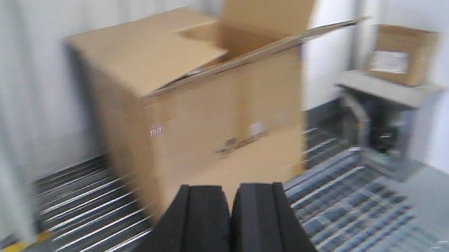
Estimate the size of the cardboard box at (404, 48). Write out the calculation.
Real size ~ 20.2 cm
Edges: (396, 83), (409, 28)
Apparent size = sqrt((409 - 396)**2 + (83 - 28)**2) = 57 px
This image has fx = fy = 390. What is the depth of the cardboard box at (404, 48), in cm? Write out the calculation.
Distance from the camera = focal length * real size / apparent size = 390 * 20.2 / 57 = 138.2 cm
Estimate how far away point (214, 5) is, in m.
1.527
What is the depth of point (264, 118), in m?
1.087
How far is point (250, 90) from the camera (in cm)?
101.8
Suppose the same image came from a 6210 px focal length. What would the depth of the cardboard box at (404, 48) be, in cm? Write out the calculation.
Distance from the camera = focal length * real size / apparent size = 6210 * 20.2 / 57 = 2200.7 cm
